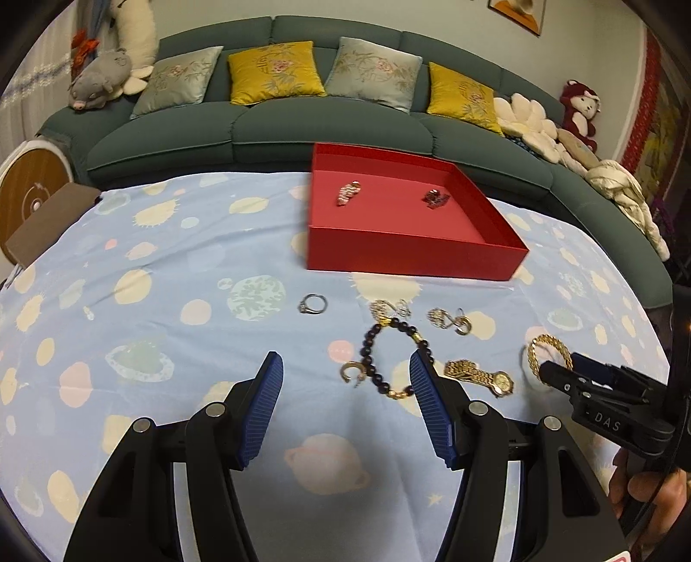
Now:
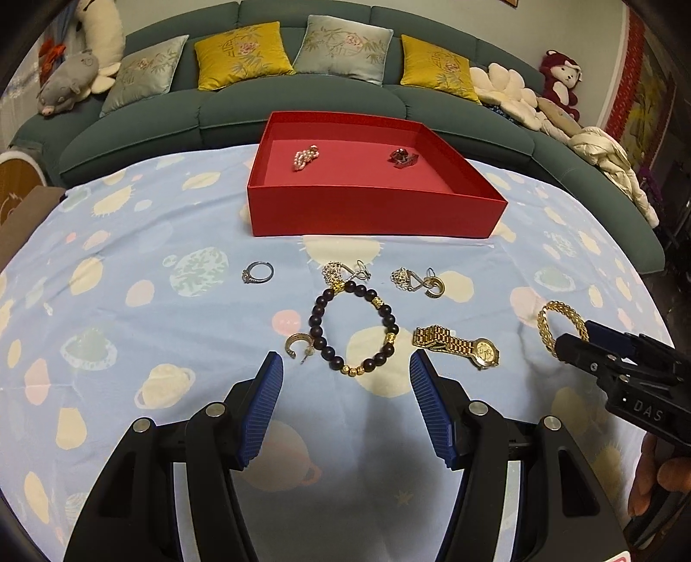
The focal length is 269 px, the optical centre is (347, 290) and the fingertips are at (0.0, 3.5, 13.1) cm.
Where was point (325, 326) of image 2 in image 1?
[374, 357]
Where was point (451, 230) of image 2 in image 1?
[478, 273]
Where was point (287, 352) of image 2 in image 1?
[343, 377]
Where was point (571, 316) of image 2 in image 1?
[560, 348]
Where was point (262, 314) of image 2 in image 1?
[319, 342]
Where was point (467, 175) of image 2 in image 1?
[494, 221]
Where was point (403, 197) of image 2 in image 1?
[440, 244]
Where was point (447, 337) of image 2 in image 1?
[473, 369]
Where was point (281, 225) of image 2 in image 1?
[334, 261]
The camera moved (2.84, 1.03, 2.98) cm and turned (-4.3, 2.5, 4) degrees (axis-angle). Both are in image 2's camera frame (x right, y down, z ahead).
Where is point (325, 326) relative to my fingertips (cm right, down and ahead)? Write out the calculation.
Same point in image 1: (374, 357)
Lens distortion: small
With the camera's turn undone = (374, 357) rotated by (4.3, -2.5, -4) degrees = (366, 334)
Parallax in x = 366 - 325 = 41 px
Pixels from centre = 366 - 347 = 19 px
Depth = (focal length * move right - pixels from centre * move ahead) / parallax = (269 * 2.84 - 19 * 2.98) / 41 = (763.96 - 56.62) / 41 = 707.34 / 41 = 17.3 cm
Right of the camera = (x - centre x) * depth / focal length = (325 - 347) * 17.3 / 269 = -1.4 cm
Down from the camera = (y - centre y) * depth / focal length = (326 - 290) * 17.3 / 269 = 2.3 cm
Offset = (right, down, depth) - fingertips = (-1.4, 2.3, 17.3) - (0.0, 3.5, 13.1) = (-1.4, -1.2, 4.2) cm
Between the fingers? no
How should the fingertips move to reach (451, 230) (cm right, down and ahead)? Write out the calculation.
Same point in image 1: (478, 273)
Lens distortion: too large to triangulate
Depth ≈ 24.1 cm
Right of the camera ≈ 10.1 cm
Down from the camera ≈ -5.8 cm
Offset = (right, down, depth) - fingertips = (10.1, -5.8, 24.1) - (0.0, 3.5, 13.1) = (10.1, -9.3, 11.0) cm
Between the fingers? no
